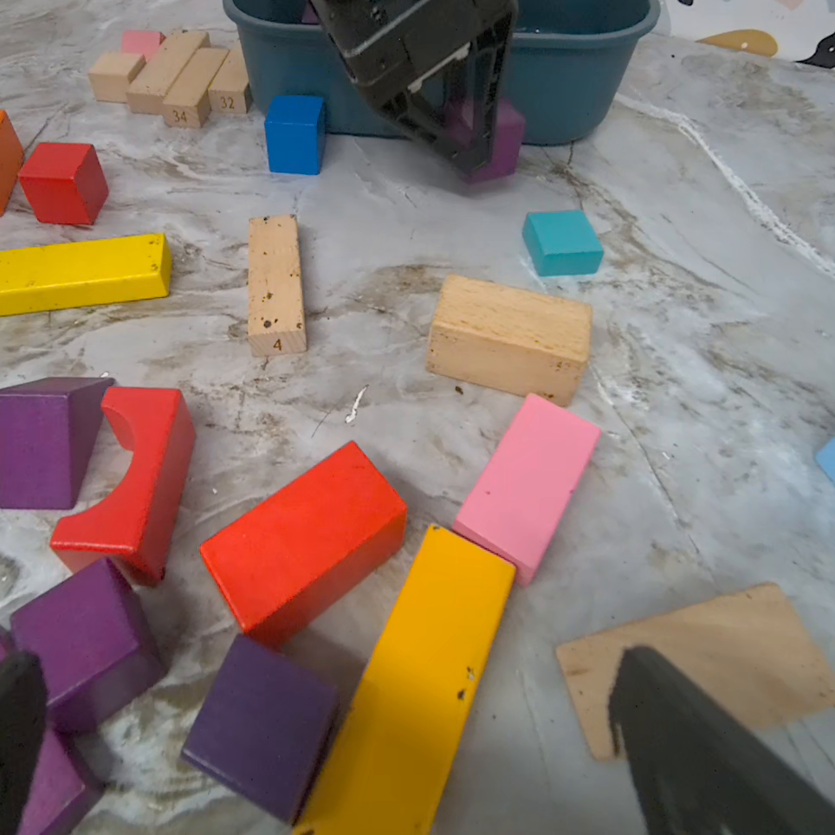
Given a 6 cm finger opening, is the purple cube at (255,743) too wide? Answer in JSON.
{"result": false}
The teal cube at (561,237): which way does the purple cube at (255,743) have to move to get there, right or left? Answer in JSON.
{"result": "right"}
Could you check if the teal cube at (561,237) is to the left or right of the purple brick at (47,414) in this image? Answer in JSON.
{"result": "right"}
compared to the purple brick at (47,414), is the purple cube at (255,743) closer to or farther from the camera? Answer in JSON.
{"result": "closer"}
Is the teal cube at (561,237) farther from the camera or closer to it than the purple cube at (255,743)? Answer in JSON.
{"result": "farther"}
